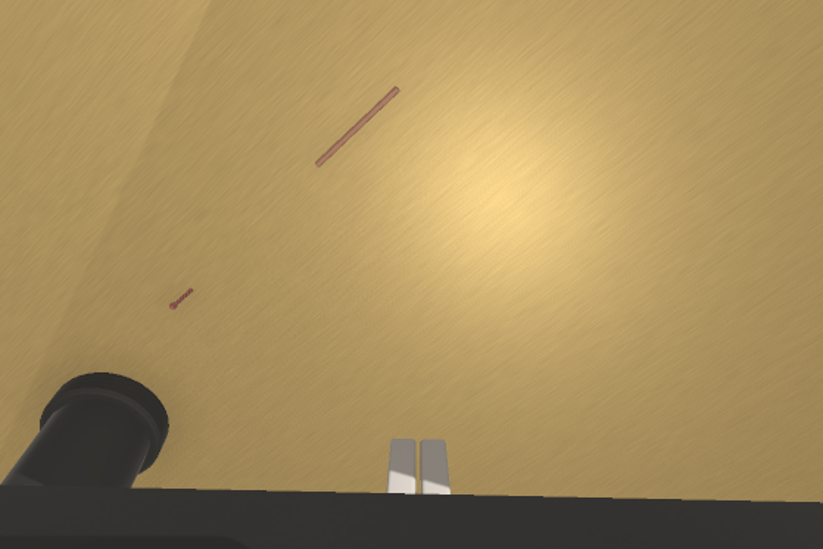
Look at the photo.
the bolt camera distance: 41.2 cm
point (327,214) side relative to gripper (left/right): Left
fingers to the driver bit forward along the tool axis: 24.1 cm
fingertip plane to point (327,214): 26.1 cm
